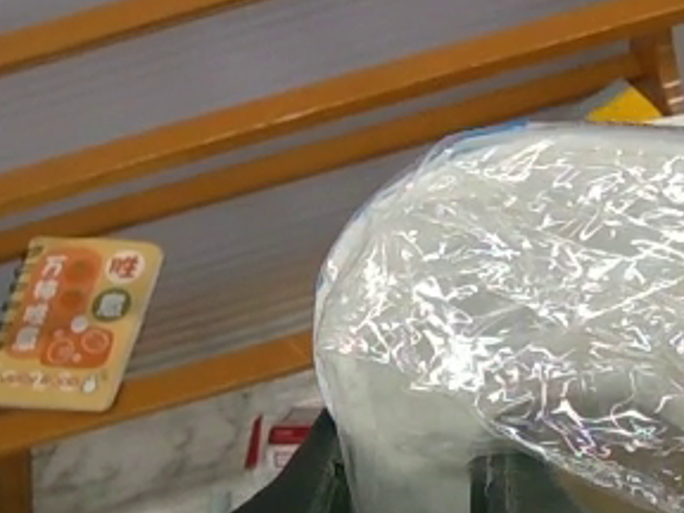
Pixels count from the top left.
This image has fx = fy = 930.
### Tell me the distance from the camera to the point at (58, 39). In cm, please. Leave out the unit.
46.6

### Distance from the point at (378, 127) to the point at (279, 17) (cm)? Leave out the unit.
10.3

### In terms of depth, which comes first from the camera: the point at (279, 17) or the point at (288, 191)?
point at (279, 17)

